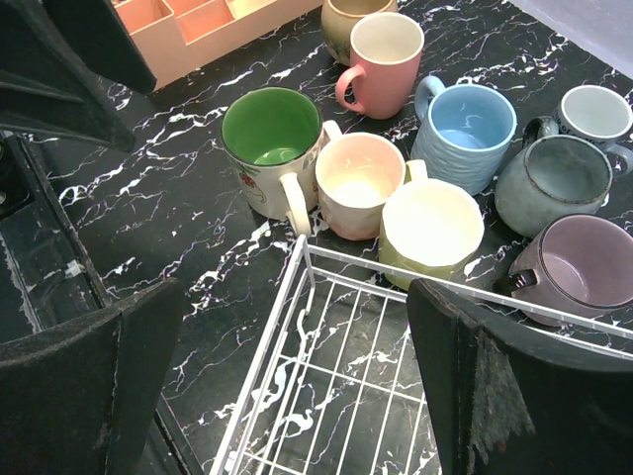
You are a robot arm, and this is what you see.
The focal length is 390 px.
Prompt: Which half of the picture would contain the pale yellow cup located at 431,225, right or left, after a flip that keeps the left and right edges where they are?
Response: right

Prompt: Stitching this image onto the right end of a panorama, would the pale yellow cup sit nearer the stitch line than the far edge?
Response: no

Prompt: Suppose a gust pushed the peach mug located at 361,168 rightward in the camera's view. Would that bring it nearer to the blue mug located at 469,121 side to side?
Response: yes

